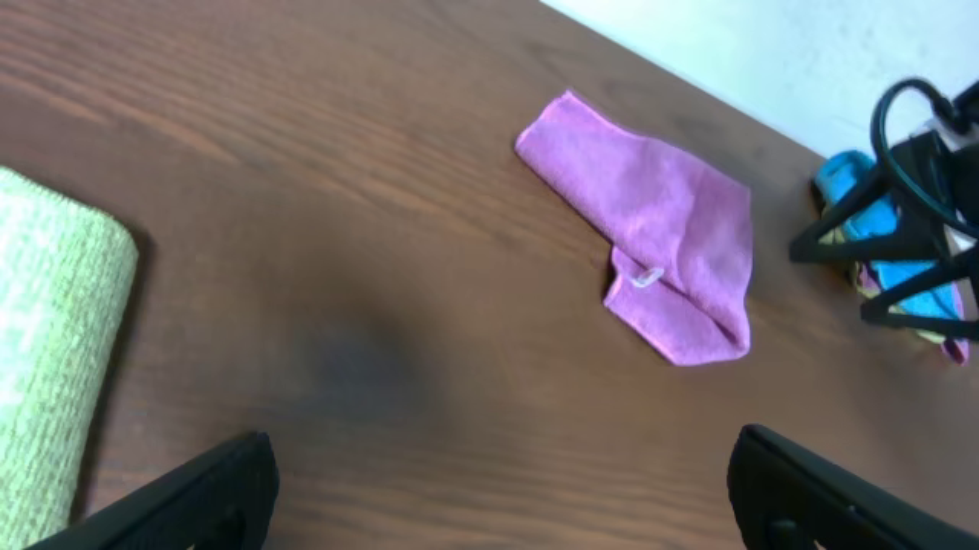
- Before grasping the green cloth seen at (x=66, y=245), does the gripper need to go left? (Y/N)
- Y
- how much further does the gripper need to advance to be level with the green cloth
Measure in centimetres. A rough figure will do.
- 9 cm
